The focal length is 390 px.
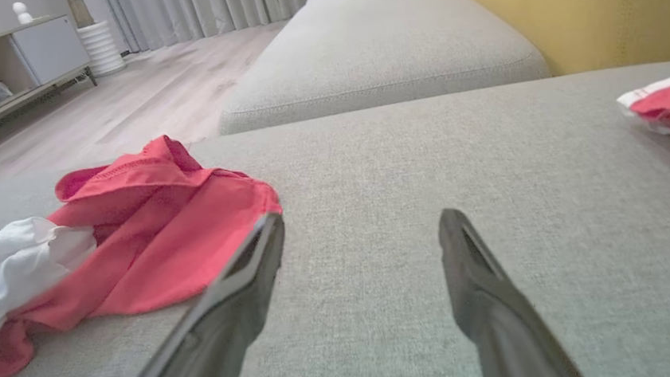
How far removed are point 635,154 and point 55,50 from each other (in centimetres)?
312.5

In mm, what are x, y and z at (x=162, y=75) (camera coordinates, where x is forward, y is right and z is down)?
(2680, -1153, -757)

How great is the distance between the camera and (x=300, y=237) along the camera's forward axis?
0.247m

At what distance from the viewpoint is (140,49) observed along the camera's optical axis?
376.2 centimetres

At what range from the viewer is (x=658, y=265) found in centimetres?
17.6

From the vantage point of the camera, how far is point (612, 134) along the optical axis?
270mm

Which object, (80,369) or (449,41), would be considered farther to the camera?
(449,41)

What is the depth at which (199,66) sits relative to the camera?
2650 millimetres

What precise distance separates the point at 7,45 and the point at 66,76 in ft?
1.165

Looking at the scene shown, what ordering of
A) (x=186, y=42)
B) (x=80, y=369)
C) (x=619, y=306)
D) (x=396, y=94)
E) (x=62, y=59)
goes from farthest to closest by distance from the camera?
(x=186, y=42), (x=62, y=59), (x=396, y=94), (x=80, y=369), (x=619, y=306)

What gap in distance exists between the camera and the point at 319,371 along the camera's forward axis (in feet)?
0.572

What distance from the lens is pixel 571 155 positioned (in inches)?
10.21

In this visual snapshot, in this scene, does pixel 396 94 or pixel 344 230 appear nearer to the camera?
pixel 344 230

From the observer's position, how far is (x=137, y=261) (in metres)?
0.232

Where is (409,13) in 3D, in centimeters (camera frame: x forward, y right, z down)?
(84.1, 16.2, -37.7)

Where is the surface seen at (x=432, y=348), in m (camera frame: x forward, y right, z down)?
(0.170, 0.043, 0.071)

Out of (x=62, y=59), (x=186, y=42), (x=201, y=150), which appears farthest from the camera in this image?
(x=186, y=42)

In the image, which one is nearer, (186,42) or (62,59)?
(62,59)

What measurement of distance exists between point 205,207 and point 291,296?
83 millimetres

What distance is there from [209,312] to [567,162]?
0.831 ft

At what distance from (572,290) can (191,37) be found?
406.2 cm

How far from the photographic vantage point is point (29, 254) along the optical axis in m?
0.208
